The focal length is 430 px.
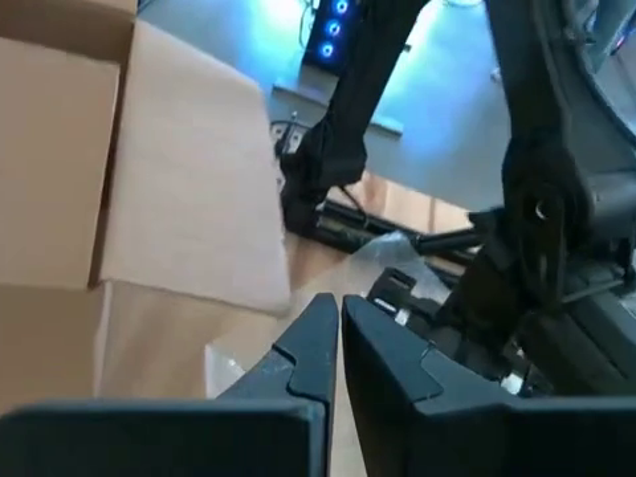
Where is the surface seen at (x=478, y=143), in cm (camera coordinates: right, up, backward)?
(87.4, 51.6, -236.9)

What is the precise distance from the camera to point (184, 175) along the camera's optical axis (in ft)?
0.938

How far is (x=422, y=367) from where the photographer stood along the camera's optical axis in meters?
0.068

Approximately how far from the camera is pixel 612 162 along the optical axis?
0.831 feet

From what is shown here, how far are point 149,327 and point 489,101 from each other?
273.4cm

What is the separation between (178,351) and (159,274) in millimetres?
271

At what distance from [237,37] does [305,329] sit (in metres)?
2.679

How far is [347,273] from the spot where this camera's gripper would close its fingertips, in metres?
0.495

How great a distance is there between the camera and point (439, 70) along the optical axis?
9.106 ft

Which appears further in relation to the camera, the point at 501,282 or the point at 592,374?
the point at 501,282

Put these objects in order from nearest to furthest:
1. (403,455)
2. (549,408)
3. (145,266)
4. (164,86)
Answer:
(549,408)
(403,455)
(145,266)
(164,86)

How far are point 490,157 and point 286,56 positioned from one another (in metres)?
1.275

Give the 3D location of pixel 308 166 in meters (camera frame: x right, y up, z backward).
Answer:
(-0.013, 0.087, -0.523)

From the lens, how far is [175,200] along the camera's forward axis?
0.880 ft

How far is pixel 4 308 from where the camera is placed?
0.739ft

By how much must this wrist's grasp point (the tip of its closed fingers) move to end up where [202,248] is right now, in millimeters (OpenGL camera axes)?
(-76, 14, -147)

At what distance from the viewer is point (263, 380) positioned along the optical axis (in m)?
0.063

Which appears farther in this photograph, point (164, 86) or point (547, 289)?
point (164, 86)

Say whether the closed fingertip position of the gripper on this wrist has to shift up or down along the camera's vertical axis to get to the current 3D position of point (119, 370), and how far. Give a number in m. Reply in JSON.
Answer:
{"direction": "down", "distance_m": 0.118}

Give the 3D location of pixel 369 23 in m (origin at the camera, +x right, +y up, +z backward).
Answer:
(0.047, 0.201, -0.403)

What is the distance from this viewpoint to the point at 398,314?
38.9 cm

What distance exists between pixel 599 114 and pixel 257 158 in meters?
0.232

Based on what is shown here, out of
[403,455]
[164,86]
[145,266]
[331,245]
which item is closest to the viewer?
[403,455]

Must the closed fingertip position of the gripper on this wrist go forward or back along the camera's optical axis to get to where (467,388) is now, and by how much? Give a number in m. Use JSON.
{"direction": "back", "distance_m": 0.048}

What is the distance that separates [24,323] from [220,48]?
2389mm

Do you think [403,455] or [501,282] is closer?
[403,455]

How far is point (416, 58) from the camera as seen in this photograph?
278.5cm
